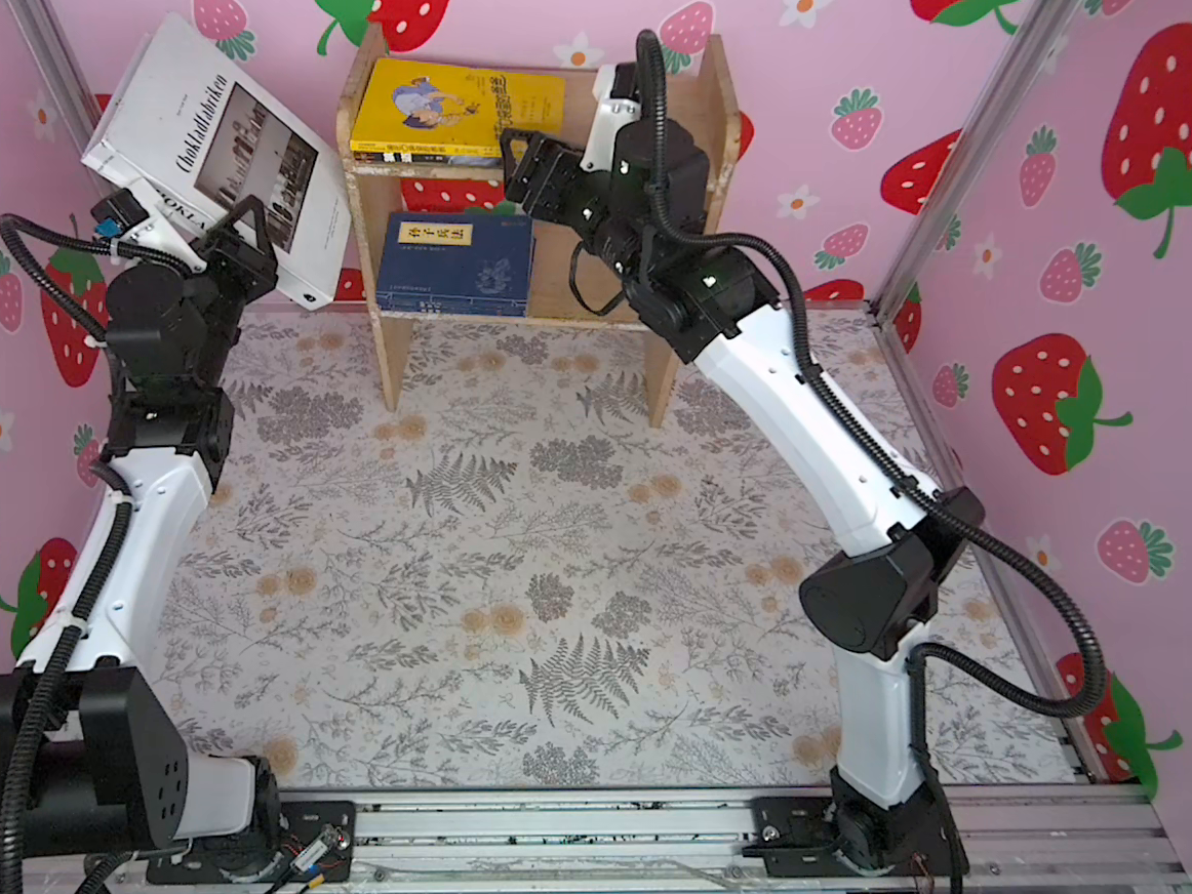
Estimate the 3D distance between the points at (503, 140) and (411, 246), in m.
0.272
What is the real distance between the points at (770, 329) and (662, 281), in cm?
8.6
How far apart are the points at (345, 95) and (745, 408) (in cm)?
50.8
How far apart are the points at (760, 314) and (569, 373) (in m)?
0.617
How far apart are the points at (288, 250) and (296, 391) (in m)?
0.434
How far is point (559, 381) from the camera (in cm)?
114.9
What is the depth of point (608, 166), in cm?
55.4
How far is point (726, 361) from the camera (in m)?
0.540
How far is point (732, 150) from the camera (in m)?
0.738
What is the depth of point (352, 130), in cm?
76.2
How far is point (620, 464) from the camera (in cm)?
105.1
